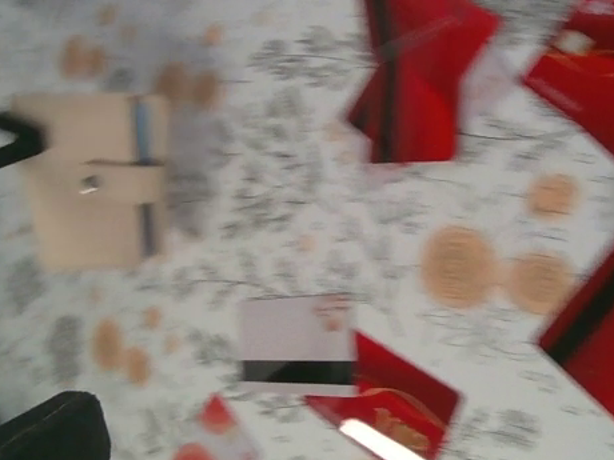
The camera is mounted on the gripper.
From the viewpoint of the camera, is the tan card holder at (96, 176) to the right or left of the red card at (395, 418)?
Left.
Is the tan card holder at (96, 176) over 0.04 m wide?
Yes.
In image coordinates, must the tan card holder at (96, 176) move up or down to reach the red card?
Down.
